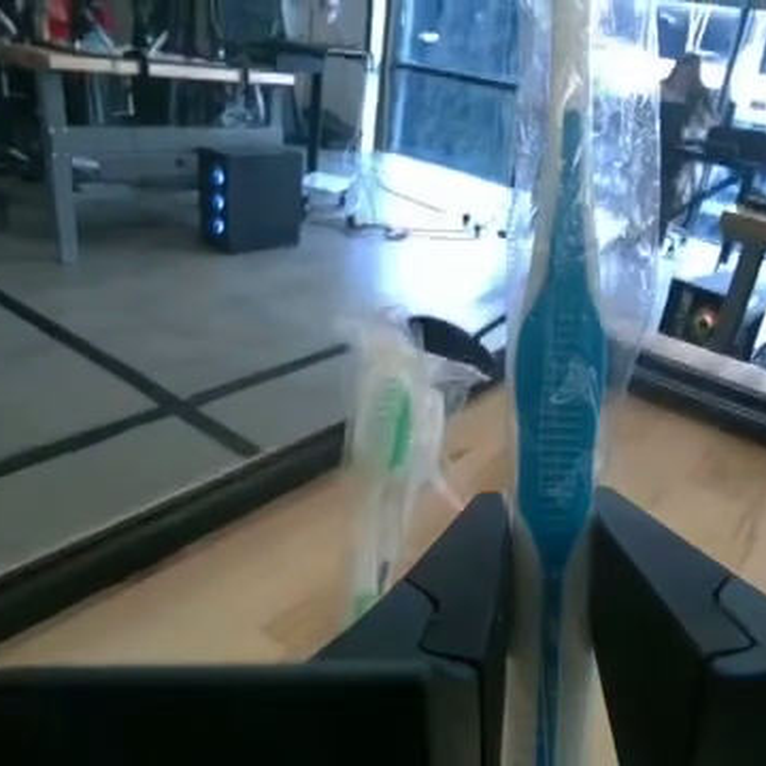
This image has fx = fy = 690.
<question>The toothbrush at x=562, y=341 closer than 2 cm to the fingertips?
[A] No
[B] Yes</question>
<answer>[A] No</answer>
